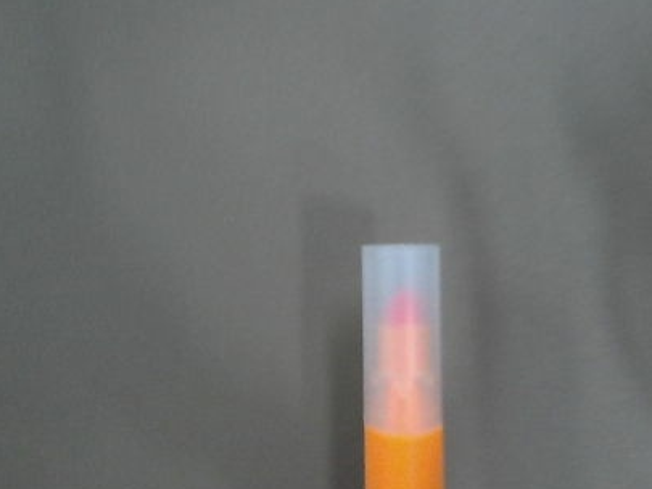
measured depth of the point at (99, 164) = 18.0 cm
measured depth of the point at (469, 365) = 17.6 cm
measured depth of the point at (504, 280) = 17.5 cm
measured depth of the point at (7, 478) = 18.3 cm
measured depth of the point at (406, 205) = 17.6 cm
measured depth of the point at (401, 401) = 14.1 cm
